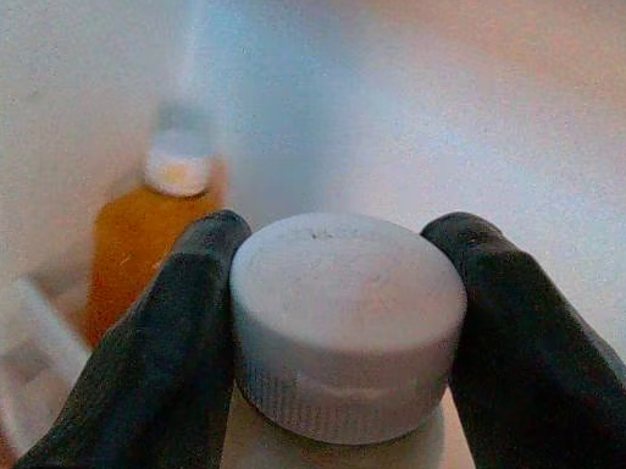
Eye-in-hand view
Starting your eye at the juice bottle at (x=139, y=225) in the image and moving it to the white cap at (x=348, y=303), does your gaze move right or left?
right
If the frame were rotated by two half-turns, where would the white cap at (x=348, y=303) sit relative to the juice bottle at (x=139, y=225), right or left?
right
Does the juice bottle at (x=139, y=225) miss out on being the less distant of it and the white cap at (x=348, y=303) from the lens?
yes
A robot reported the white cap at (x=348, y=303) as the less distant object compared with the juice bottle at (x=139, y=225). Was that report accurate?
yes
